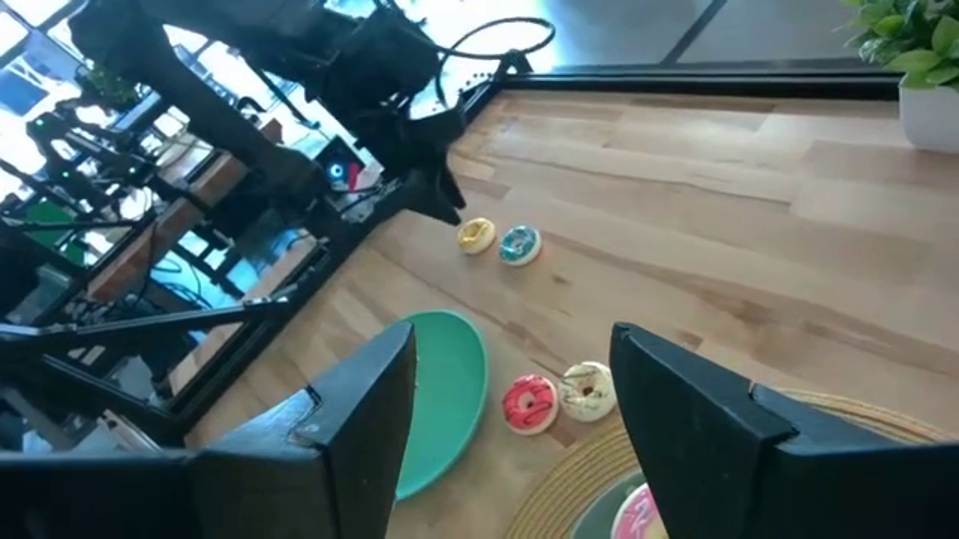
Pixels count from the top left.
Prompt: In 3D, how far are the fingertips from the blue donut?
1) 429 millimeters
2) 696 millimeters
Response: 1

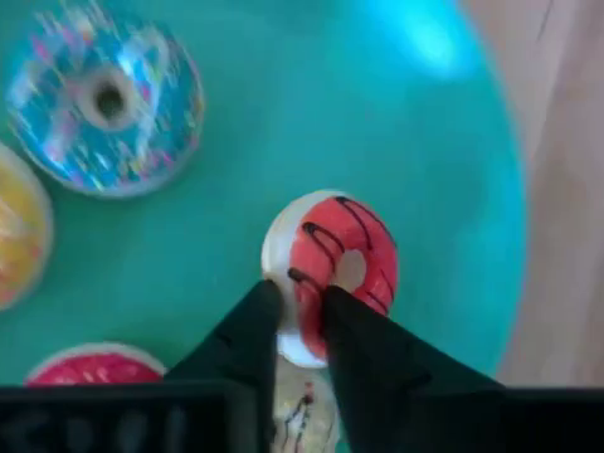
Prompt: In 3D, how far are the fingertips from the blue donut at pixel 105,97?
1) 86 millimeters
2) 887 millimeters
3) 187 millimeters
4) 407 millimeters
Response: 1

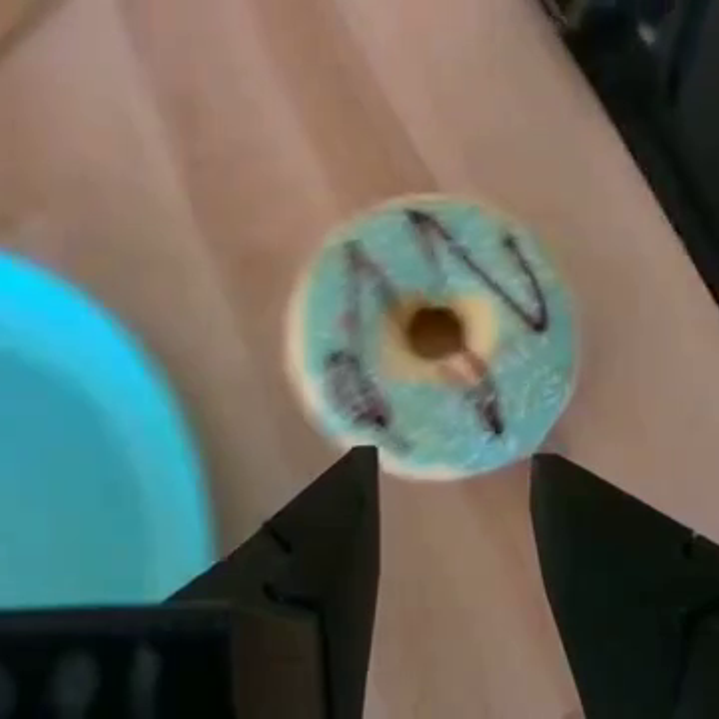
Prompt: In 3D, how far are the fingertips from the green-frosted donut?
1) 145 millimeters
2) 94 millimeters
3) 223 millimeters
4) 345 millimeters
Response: 2

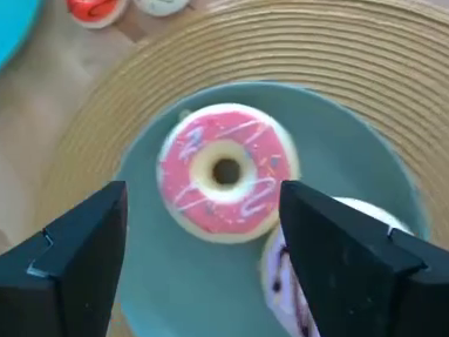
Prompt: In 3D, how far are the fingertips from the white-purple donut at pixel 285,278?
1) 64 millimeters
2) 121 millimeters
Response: 2

